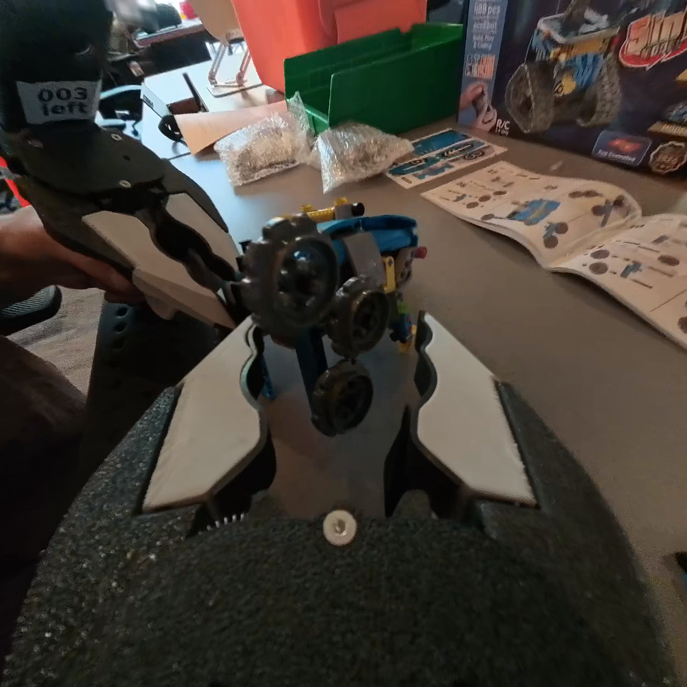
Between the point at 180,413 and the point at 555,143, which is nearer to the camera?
the point at 180,413

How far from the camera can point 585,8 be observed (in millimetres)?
298

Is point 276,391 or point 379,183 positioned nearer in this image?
point 276,391

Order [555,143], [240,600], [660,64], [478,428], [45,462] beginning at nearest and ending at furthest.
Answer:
[240,600] → [478,428] → [45,462] → [660,64] → [555,143]

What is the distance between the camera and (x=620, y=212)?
0.914 ft

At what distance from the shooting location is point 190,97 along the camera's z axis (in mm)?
909

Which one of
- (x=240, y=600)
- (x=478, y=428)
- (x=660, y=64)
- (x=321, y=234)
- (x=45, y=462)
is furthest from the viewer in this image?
(x=660, y=64)

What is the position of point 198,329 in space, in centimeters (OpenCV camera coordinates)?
(-12.6, -1.2, 24.9)

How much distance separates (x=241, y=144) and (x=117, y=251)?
1.365 ft

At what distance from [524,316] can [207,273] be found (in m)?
0.247

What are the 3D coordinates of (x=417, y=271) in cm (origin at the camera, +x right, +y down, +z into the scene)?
(7.3, -7.1, 28.4)

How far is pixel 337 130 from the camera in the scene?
42.5cm

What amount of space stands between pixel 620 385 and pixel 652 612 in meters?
0.119

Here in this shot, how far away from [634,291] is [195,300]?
31.3 centimetres

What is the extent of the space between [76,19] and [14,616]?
0.290 m

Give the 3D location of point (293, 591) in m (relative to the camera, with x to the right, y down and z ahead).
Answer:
(-0.008, 0.038, 0.044)

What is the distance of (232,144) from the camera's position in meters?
0.471

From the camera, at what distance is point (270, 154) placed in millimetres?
464

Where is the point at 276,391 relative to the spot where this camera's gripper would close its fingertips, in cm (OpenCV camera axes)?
(-5.1, 5.3, 7.0)

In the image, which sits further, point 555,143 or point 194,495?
point 555,143

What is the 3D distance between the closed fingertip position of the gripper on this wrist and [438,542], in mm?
115

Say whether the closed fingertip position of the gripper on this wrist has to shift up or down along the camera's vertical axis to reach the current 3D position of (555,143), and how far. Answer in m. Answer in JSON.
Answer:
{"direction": "up", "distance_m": 0.255}

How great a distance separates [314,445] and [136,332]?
0.616ft

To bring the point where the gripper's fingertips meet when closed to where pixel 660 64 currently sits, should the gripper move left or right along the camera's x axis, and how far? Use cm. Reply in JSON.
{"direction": "right", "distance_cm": 30.8}

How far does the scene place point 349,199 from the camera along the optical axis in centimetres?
38.9

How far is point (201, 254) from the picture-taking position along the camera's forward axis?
202mm

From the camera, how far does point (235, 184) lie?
45.5cm
